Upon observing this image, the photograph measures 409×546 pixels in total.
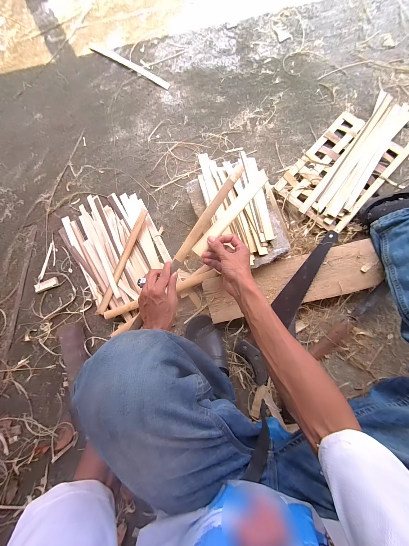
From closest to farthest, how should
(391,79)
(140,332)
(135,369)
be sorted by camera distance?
(135,369)
(140,332)
(391,79)

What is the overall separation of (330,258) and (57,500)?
68.2 cm

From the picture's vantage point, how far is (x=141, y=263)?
65.6 cm

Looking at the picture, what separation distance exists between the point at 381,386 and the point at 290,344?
0.214 m

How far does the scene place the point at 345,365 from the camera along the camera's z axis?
1.916 ft

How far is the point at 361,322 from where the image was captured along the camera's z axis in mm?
596

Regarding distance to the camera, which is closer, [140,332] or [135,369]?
[135,369]

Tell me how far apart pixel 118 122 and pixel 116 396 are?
2.776ft

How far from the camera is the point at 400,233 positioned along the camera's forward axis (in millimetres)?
505

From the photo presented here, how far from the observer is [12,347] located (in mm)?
669

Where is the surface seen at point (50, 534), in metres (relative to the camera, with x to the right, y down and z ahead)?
(-0.161, 0.272, 0.224)

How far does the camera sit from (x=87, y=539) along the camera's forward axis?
226mm

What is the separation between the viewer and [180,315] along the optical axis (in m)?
0.645

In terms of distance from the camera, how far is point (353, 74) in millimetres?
672

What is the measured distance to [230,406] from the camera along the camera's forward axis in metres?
0.309

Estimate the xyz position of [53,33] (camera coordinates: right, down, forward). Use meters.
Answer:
(-0.548, -0.867, 0.778)

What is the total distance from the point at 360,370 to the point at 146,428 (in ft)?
2.040

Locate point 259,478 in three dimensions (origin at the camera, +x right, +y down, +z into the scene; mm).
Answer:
(88, 324, 340)

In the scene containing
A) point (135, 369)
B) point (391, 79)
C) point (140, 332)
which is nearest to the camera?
point (135, 369)

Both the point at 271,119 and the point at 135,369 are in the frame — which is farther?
the point at 271,119

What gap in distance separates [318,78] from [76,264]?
964 mm

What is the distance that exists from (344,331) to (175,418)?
1.747 ft
